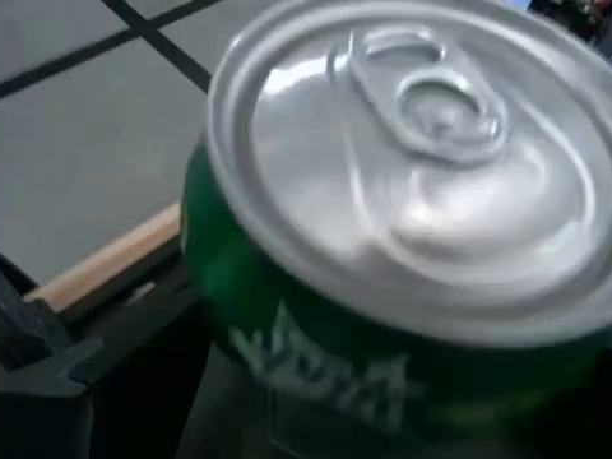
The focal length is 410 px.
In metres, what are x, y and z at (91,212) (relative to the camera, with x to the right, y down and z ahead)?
(-0.475, -0.038, 0.919)

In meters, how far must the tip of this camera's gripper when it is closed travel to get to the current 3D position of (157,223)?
0.078

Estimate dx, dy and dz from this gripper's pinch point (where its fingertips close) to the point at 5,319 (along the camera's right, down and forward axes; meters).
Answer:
(-0.095, 0.006, 0.004)

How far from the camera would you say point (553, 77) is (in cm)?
7.7

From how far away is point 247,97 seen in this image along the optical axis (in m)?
0.073

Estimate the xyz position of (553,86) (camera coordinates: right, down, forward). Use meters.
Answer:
(0.047, -0.027, 0.076)

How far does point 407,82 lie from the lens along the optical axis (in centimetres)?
7.3

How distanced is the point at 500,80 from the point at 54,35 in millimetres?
1431

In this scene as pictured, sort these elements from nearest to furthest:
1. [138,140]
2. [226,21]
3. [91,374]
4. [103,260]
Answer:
[91,374]
[103,260]
[138,140]
[226,21]

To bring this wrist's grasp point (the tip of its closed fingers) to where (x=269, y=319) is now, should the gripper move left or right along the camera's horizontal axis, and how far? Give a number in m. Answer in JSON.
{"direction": "left", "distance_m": 0.019}

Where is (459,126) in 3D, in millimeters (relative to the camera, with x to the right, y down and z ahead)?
(26, -17, 69)

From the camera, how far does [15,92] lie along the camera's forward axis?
1.077 metres

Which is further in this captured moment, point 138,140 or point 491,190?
point 138,140

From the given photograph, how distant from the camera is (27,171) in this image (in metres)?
0.965

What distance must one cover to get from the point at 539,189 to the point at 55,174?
1.097 m

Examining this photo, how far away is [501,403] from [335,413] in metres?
0.026

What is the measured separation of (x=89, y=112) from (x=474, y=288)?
117.9 centimetres

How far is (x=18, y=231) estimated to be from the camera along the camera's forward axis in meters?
0.898

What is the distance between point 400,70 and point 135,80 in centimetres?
119.0

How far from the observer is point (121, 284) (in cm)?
12.9

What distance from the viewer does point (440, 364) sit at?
0.059m

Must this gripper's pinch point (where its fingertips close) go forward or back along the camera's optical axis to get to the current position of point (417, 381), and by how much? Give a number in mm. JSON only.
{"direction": "back", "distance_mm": 48}

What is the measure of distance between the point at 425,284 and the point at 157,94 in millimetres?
1156

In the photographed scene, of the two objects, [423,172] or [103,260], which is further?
[103,260]

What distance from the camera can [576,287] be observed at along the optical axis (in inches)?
2.44

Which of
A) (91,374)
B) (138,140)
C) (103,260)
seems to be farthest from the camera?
(138,140)

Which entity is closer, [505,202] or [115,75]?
[505,202]
